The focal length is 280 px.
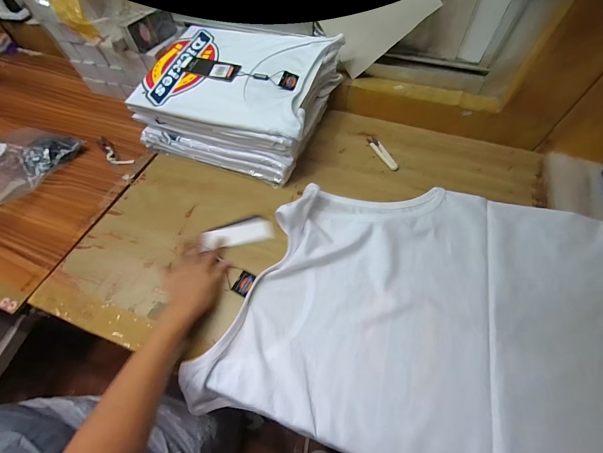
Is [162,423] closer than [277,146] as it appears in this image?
No

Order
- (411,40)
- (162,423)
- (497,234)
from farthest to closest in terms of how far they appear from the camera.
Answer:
(162,423) > (411,40) > (497,234)

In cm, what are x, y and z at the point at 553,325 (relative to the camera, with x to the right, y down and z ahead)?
(36.4, 14.3, 40.5)

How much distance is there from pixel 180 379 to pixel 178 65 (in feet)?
1.867

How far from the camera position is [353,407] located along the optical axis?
36.0 cm

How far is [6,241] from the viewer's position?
0.522 meters

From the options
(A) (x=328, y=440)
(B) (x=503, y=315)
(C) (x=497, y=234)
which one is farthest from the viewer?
(C) (x=497, y=234)

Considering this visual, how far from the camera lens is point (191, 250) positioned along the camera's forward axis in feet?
1.561

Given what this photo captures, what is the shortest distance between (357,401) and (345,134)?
50.4 cm

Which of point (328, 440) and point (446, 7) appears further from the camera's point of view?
point (446, 7)

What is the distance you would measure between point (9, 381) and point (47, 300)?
0.837 metres

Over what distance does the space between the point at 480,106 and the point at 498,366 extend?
47.9cm

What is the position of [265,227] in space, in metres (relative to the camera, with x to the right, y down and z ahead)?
(-0.065, 0.001, 0.510)

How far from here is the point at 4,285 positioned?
1.587 ft

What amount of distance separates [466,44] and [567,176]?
1.053ft

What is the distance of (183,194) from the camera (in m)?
0.545

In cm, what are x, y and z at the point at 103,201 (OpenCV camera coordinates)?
(-39.2, -4.9, 55.3)

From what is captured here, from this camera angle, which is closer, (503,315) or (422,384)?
(422,384)

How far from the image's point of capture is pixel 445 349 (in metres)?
0.396

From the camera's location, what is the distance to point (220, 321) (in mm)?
421

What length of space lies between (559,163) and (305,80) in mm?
524

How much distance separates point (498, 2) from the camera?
47.2 cm

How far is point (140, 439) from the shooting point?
0.302 m
